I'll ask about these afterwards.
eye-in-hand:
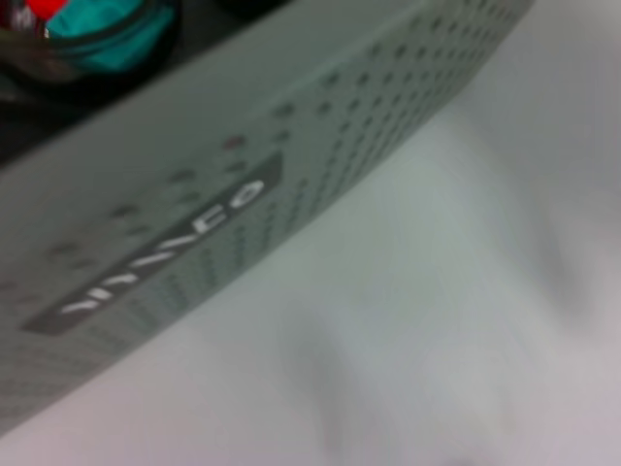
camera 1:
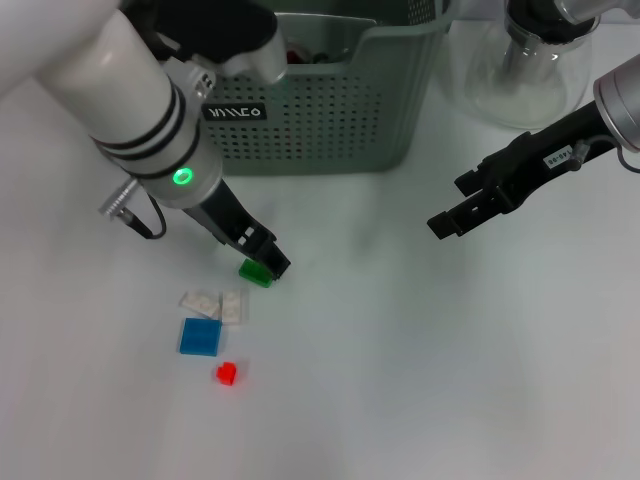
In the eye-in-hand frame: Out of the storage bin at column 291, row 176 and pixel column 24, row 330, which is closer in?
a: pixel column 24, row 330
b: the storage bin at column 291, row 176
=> a
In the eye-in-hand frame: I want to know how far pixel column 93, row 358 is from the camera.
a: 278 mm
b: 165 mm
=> b
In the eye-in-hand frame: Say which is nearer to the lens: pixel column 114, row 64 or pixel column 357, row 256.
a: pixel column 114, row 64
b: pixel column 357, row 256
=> a
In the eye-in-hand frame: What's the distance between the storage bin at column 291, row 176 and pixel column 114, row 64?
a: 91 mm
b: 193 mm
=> a
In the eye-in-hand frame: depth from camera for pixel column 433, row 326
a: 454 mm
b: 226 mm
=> b
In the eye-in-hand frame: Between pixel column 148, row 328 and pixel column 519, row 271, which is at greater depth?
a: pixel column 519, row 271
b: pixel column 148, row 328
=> a
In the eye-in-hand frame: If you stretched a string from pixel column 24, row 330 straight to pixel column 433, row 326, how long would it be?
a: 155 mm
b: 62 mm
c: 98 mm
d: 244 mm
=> a
